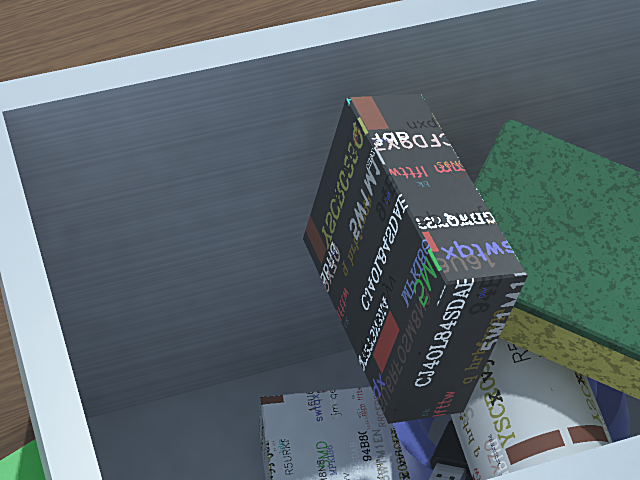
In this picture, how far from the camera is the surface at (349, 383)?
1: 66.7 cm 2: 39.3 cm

1

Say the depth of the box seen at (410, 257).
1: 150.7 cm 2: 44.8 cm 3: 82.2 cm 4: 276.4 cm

2

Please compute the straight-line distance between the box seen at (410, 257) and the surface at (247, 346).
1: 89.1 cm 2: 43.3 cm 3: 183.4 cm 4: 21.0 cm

4

